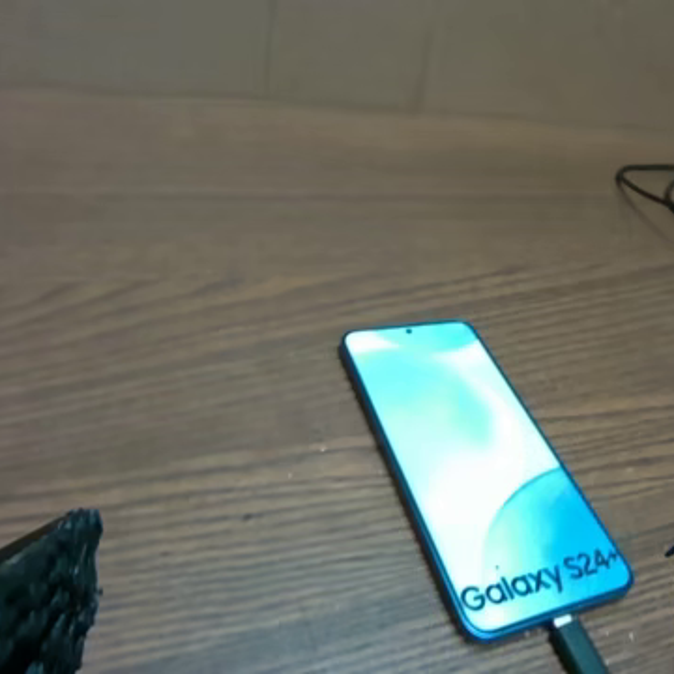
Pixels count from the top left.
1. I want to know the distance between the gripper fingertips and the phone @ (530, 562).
Roughly 15.0 centimetres.
